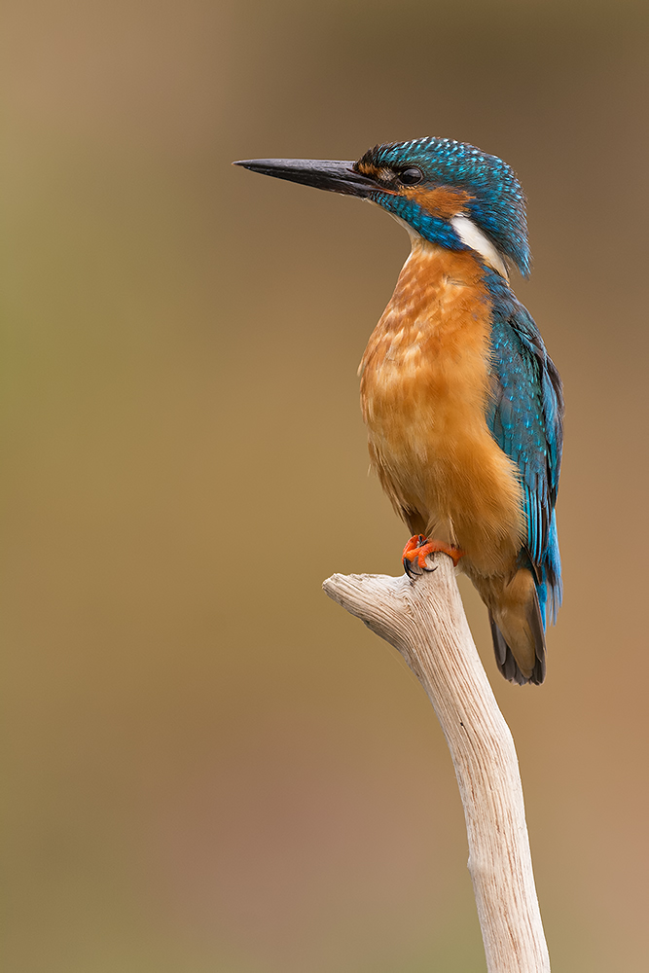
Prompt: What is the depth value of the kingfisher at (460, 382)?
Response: about 33.0 cm

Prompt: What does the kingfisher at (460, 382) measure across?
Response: about 4.6 cm

